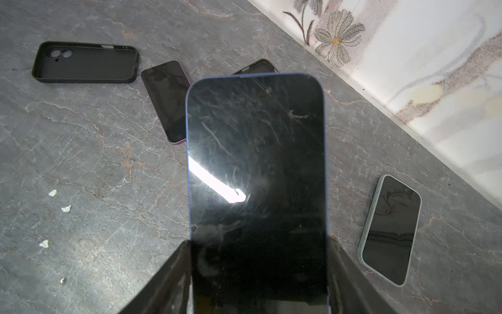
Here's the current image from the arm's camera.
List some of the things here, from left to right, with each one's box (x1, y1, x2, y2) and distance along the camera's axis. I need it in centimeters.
black phone case: [32, 41, 139, 83]; 30.2 cm
pink smartphone: [141, 61, 190, 145]; 31.3 cm
black phone case: [233, 59, 279, 75]; 36.6 cm
smartphone in light case: [357, 175, 421, 287]; 27.1 cm

